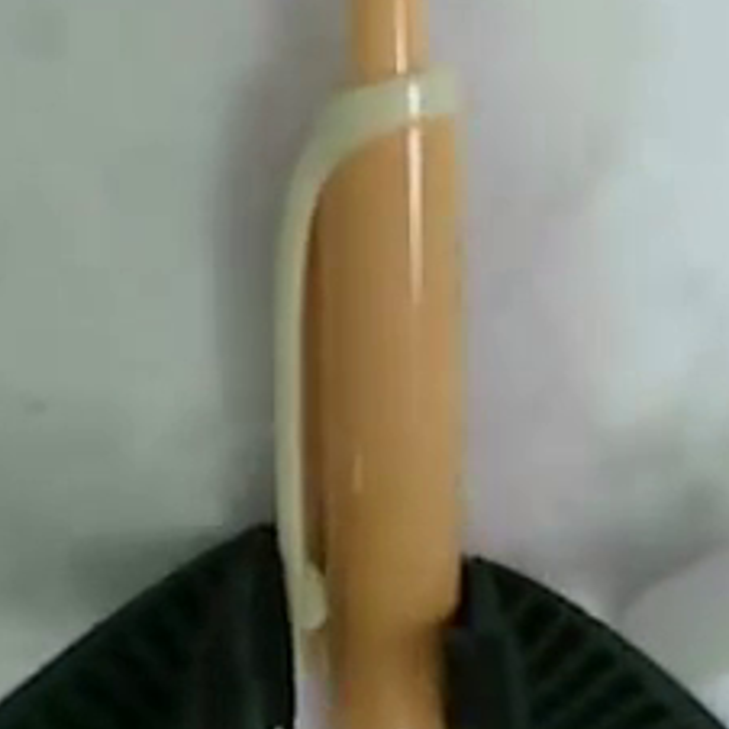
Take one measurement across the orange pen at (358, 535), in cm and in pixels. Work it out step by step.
Real size ≈ 1.5 cm
Endpoints: (282, 535), (462, 535)
Size in the image = 462 - 282 = 180 px
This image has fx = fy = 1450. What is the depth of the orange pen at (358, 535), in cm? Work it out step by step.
Distance from the camera = focal length · real size / size in the image = 1450 · 1.5 / 180 = 12.1 cm
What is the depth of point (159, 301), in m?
0.12
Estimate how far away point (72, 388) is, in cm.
12.2
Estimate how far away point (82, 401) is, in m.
0.12
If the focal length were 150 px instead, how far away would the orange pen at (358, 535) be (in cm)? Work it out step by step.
Distance from the camera = focal length · real size / size in the image = 150 · 1.5 / 180 = 1.2 cm
